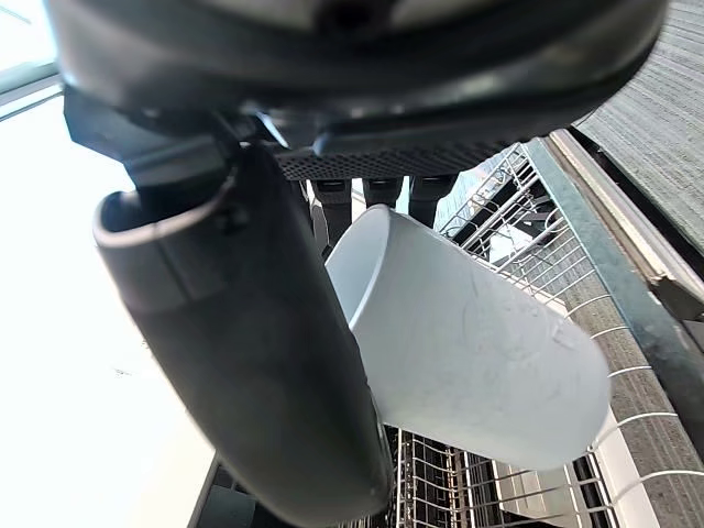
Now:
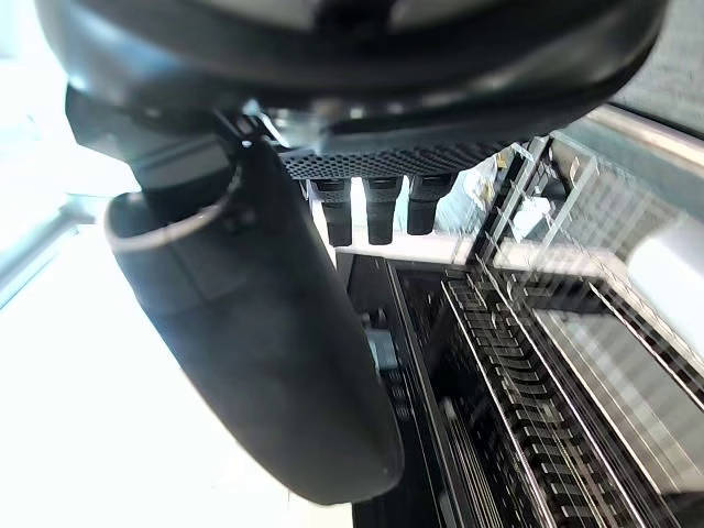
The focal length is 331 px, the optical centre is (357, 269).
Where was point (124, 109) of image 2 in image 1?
on the gripper
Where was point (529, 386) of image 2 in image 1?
hidden
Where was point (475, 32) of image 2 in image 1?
on the gripper
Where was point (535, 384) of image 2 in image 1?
hidden
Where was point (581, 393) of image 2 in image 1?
hidden
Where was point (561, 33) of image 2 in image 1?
on the gripper
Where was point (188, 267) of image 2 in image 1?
on the gripper
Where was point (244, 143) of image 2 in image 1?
on the gripper
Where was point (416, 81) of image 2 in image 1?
on the gripper
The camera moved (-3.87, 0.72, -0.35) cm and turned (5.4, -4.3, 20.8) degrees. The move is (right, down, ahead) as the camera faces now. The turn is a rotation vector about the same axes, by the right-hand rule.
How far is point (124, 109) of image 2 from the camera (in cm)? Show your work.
In image 1: it moves with the camera, so can't triangulate
Estimated depth ~ 4.6 cm
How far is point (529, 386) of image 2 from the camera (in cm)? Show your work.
In image 1: hidden, so can't triangulate
Estimated depth ~ 47.5 cm
